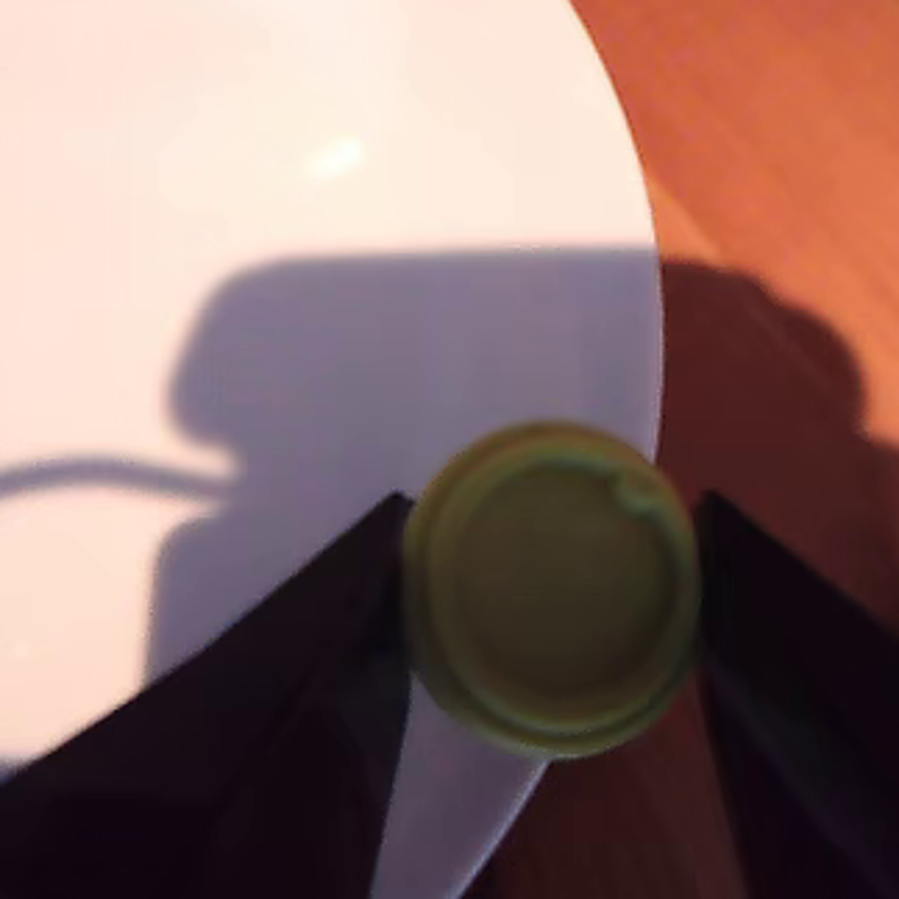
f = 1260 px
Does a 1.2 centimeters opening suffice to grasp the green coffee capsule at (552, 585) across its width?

No.

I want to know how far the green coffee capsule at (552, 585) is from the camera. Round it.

Approximately 12 centimeters.

